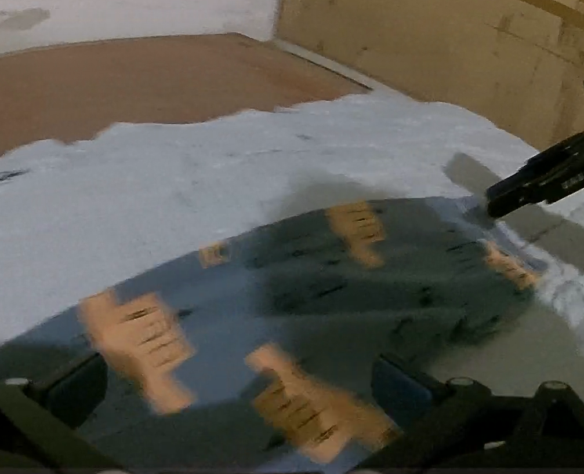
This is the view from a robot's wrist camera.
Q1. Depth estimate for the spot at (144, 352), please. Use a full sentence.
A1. The z-distance from the camera to the spot at (144, 352) is 8.4in.

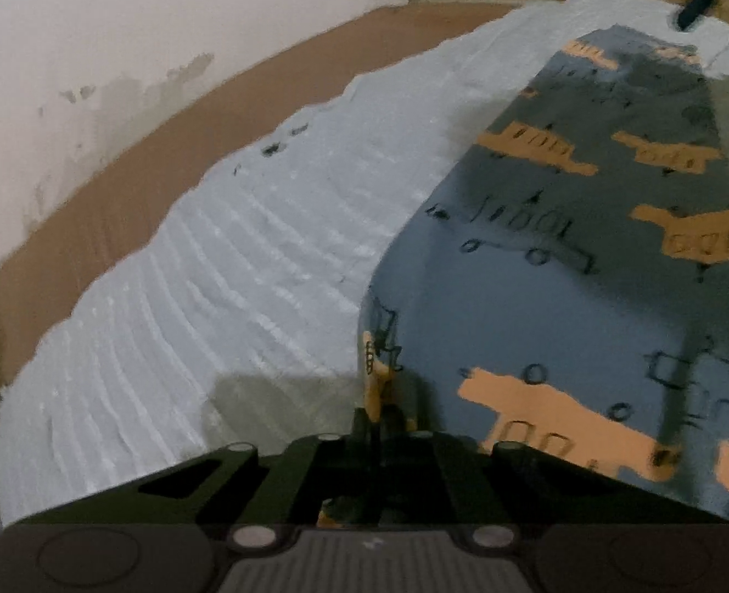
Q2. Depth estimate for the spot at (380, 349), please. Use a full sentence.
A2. The z-distance from the camera to the spot at (380, 349) is 7.0in.

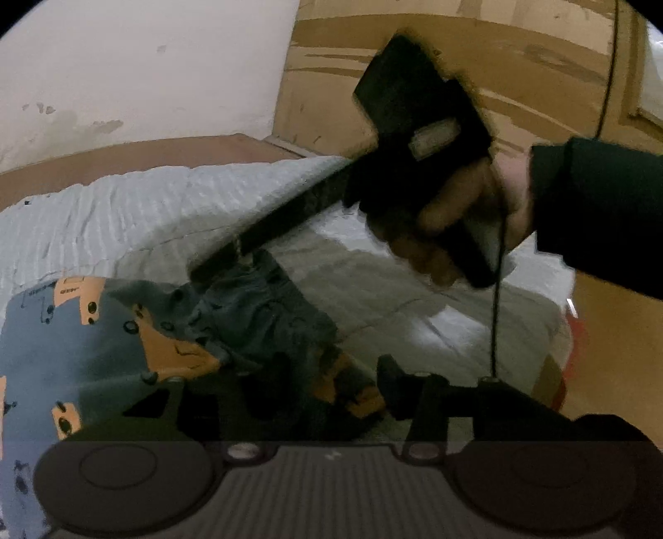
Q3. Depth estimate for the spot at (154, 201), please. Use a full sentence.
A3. The z-distance from the camera to the spot at (154, 201) is 14.6in.

